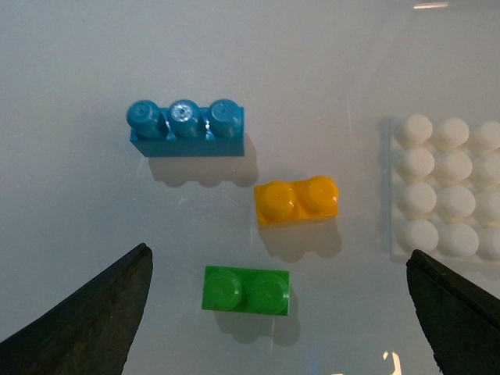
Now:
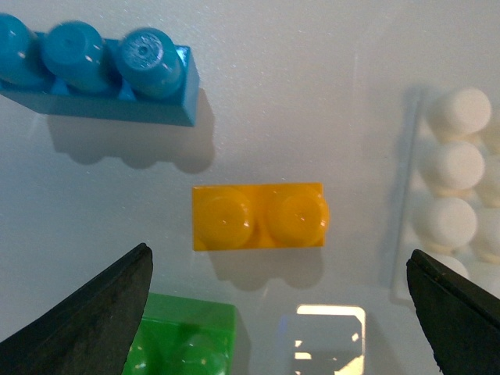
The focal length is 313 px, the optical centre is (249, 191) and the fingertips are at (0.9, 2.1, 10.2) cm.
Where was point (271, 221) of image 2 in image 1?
[304, 197]
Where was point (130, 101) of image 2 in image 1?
[211, 141]
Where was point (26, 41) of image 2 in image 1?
[157, 113]
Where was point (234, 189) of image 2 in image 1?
[280, 182]
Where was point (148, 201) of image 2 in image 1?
[217, 208]
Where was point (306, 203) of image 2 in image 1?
[323, 185]
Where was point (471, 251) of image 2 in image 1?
[438, 217]
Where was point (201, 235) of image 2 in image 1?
[264, 212]
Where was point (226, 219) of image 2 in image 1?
[280, 196]
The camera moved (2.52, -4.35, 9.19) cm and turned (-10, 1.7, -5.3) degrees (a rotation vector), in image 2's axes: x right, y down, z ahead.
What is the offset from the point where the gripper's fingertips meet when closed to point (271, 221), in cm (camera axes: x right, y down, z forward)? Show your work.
Match in image 1: (304, 197)
Lens distortion: small
With the camera's turn undone = (304, 197) rotated by (10, -1.7, 5.3) degrees = (297, 147)
Disparity in y = 147 - 221 = -74 px
Pixels from centre = 147 - 191 = -44 px
Depth = (focal length · move down - pixels from centre · move ahead) / disparity = (313 · (-4.35) - (-44) · 9.19) / (-74) = (-1361.55 - (-404.36)) / (-74) = -957.19 / (-74) = 12.9 cm
Right of the camera = (x - centre x) · depth / focal length = (271 - 249) · 12.9 / 313 = 0.9 cm
Down from the camera = (y - centre y) · depth / focal length = (221 - 191) · 12.9 / 313 = 1.2 cm
Offset = (right, down, depth) - fingertips = (0.9, 1.2, 12.9) - (0.9, 2.1, 10.2) = (0.0, -0.9, 2.7) cm
Would the fingertips close on that exact spot? no
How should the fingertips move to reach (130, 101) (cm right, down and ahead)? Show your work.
Match in image 1: (211, 141)
Lens distortion: small
With the camera's turn undone = (211, 141) rotated by (10, -1.7, 5.3) degrees = (207, 79)
Disparity in x = 207 - 130 = 77 px
Pixels from centre = 207 - 249 = -42 px
Depth = (focal length · move right - pixels from centre · move ahead) / disparity = (313 · 2.52 - (-42) · 9.19) / 77 = (788.76 - (-385.98)) / 77 = 1174.74 / 77 = 15.3 cm
Right of the camera = (x - centre x) · depth / focal length = (130 - 249) · 15.3 / 313 = -5.8 cm
Down from the camera = (y - centre y) · depth / focal length = (101 - 191) · 15.3 / 313 = -4.4 cm
Offset = (right, down, depth) - fingertips = (-5.8, -4.4, 15.3) - (0.9, 2.1, 10.2) = (-6.7, -6.5, 5.1) cm
Would the fingertips close on that exact spot? no
